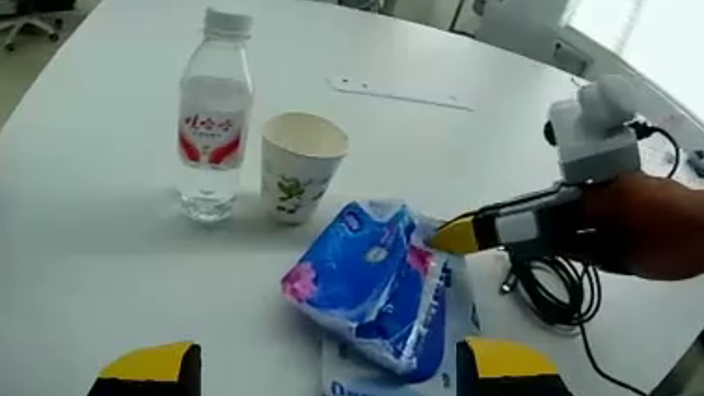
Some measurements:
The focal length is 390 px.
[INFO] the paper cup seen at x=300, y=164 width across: 62 millimeters
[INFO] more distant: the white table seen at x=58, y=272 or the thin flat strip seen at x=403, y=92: the thin flat strip
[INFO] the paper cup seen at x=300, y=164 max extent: 96 millimeters
